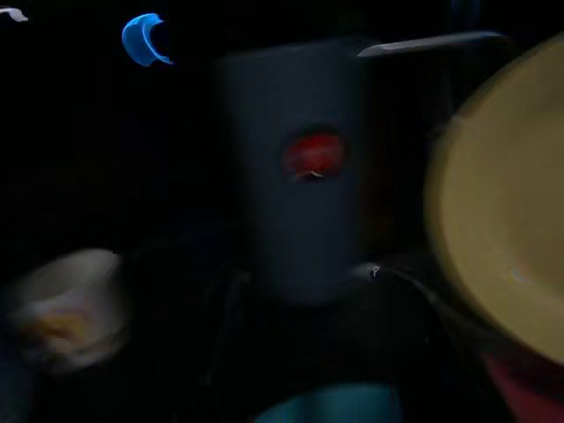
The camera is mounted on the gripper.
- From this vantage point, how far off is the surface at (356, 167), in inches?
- Looks like 12.3 in.
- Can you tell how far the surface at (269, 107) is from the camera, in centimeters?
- Estimated at 27.3 cm.
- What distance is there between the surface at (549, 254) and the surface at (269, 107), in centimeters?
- Straight line: 21.6 cm.
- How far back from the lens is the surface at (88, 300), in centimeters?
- That's 31.4 cm.
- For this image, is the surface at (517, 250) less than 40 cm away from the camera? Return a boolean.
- true
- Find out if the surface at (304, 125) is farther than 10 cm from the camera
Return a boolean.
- true
